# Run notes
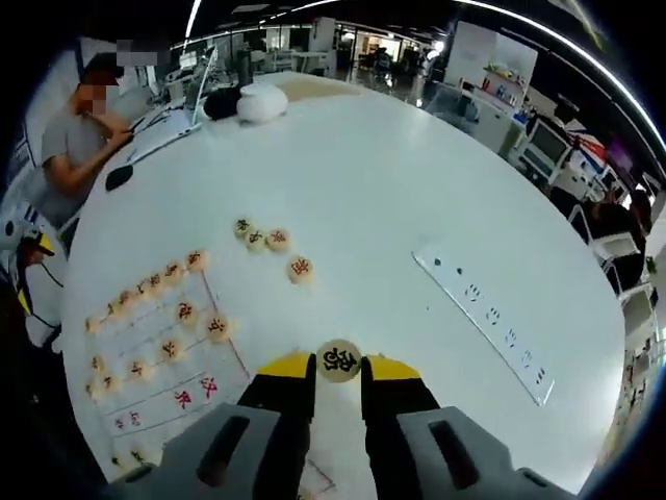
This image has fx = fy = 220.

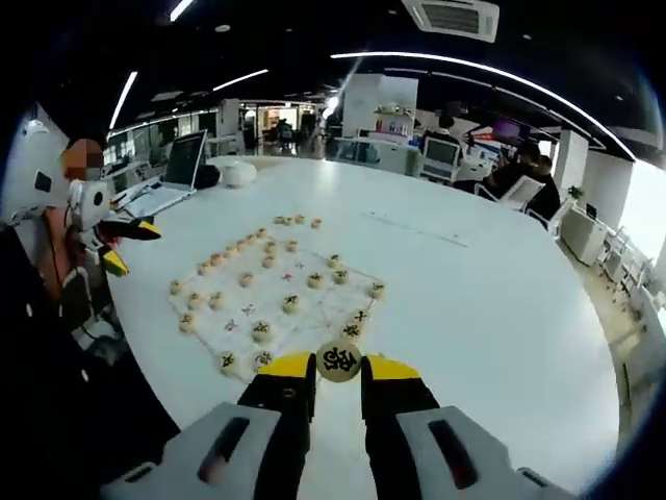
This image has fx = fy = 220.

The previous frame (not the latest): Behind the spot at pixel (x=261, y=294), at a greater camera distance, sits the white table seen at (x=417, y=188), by 13.2 centimetres.
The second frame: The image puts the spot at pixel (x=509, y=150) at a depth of 202.8 centimetres.
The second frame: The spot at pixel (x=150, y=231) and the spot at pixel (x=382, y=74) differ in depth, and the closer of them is the spot at pixel (x=150, y=231).
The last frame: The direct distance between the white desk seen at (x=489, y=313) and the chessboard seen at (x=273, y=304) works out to 34.4 centimetres.
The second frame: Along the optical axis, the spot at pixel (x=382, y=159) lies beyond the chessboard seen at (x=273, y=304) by 287.2 centimetres.
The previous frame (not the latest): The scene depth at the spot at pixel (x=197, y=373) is 15.5 centimetres.
